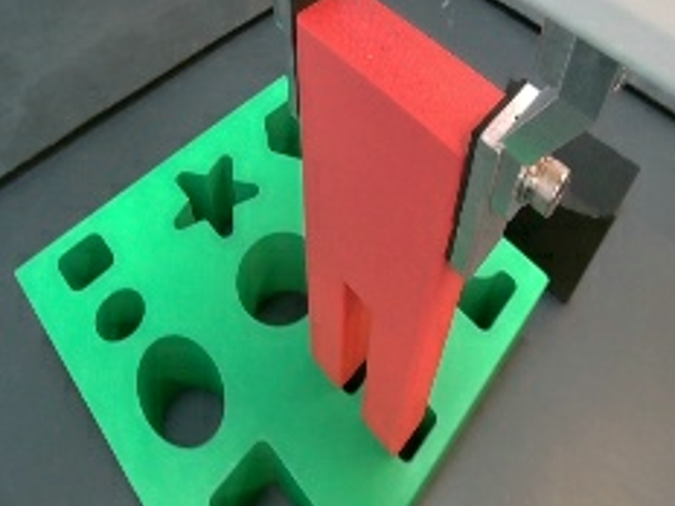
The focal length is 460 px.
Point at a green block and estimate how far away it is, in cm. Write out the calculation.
Pixel: (164, 295)
Edge pixels: (75, 228), (427, 481)
Span in pixels = sqrt((427 - 75)^2 + (481 - 228)^2) = 433 px
True span ≈ 23.5 cm
Depth = focal length * true span / span in pixels = 460 * 23.5 / 433 = 25.0 cm
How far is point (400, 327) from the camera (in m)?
0.16
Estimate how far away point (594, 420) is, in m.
0.29
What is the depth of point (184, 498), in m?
0.21
